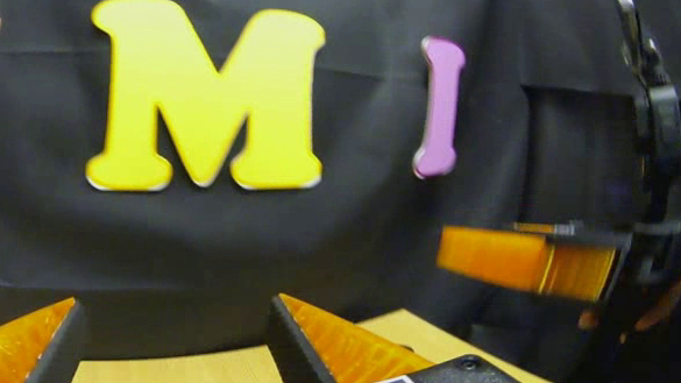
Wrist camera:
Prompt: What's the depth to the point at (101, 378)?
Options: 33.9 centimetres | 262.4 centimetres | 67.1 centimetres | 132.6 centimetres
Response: 33.9 centimetres

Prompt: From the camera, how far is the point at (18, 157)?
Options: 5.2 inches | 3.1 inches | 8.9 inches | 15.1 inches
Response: 8.9 inches

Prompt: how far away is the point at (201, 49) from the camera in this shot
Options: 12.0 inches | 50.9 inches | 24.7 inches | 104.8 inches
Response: 12.0 inches

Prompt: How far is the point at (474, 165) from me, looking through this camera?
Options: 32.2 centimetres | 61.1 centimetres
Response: 61.1 centimetres

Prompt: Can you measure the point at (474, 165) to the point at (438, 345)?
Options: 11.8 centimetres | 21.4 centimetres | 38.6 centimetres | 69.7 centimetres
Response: 38.6 centimetres

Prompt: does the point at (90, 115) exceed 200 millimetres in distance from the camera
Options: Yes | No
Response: Yes

